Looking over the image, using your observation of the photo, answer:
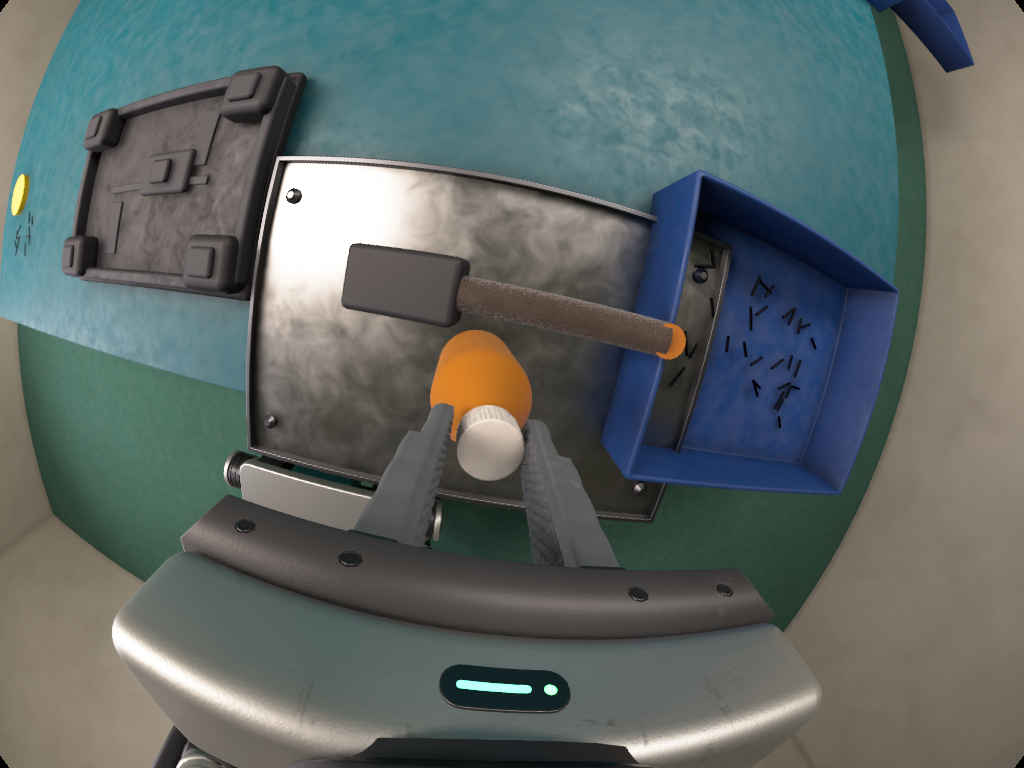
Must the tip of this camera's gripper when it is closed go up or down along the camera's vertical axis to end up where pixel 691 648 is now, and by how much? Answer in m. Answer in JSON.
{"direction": "down", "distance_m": 0.022}

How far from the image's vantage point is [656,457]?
1.975 feet

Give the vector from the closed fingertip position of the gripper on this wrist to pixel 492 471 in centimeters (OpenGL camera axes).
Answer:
(0.4, -1.7, 1.9)

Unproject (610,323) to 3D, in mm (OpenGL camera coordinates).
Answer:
(119, 73, -445)

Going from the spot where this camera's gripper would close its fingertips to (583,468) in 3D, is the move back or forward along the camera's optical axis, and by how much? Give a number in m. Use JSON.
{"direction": "forward", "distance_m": 0.453}

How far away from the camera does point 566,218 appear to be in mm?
553

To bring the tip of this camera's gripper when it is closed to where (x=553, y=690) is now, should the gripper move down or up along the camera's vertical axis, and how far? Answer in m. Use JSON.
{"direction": "down", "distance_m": 0.018}

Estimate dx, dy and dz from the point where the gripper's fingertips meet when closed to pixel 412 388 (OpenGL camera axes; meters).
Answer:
(-0.149, 0.019, -0.401)

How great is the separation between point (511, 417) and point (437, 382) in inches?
2.94

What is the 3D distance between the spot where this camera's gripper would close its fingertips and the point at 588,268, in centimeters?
44.4

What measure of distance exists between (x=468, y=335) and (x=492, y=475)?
0.549 feet

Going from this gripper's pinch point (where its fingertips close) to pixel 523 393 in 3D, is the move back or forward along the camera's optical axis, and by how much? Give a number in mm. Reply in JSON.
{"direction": "forward", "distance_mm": 40}

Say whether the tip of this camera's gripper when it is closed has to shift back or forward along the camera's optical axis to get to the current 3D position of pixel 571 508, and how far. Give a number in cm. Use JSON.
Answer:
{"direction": "back", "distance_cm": 8.6}

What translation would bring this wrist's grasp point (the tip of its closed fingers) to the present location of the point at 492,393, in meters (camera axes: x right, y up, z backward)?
(0.002, 0.021, -0.013)

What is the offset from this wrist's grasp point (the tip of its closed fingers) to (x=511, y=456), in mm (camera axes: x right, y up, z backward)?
(13, -9, 20)

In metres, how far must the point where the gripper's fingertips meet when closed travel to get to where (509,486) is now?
0.480

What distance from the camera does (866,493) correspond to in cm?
168.3

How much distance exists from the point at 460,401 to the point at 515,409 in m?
0.033

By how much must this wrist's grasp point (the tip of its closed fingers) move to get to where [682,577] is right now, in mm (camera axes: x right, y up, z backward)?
(53, -19, 131)

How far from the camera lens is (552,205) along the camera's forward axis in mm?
547
